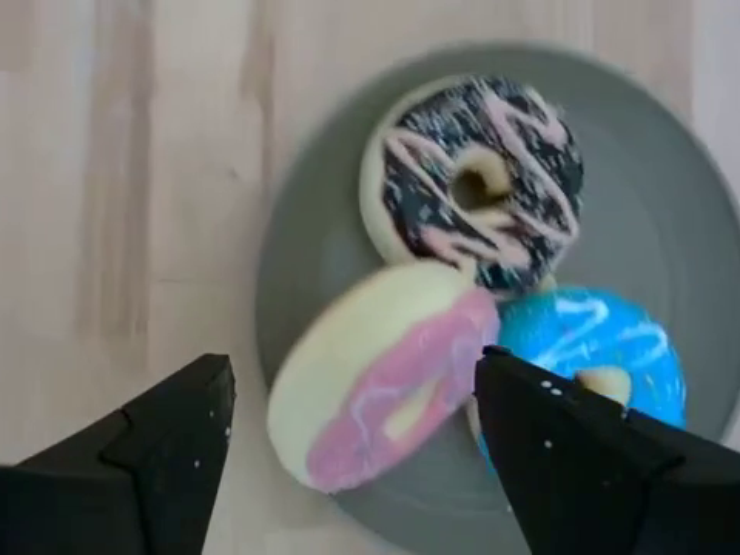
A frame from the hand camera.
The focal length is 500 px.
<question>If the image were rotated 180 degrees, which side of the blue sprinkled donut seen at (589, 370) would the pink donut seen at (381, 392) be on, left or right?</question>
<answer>Right</answer>
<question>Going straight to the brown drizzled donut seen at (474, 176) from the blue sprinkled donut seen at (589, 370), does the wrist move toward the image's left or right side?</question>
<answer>Left</answer>
